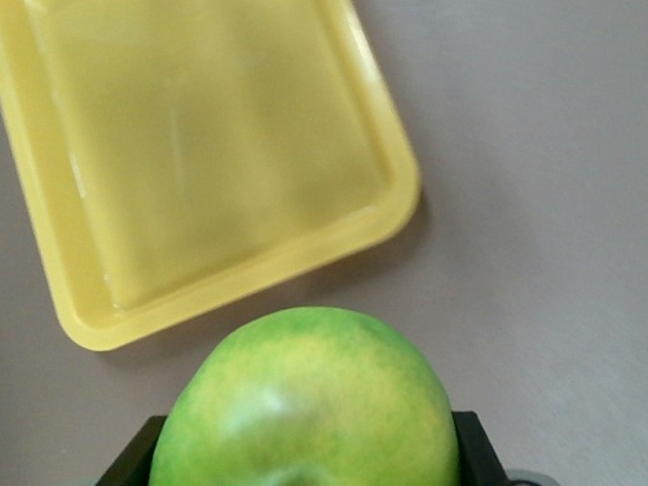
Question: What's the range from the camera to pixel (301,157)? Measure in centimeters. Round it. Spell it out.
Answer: thirty-five centimetres

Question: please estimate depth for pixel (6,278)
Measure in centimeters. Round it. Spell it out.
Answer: forty-three centimetres

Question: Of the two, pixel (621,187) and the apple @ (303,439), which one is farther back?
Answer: pixel (621,187)

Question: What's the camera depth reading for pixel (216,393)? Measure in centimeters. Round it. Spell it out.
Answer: twelve centimetres

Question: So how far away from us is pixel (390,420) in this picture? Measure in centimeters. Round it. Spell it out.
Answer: twelve centimetres

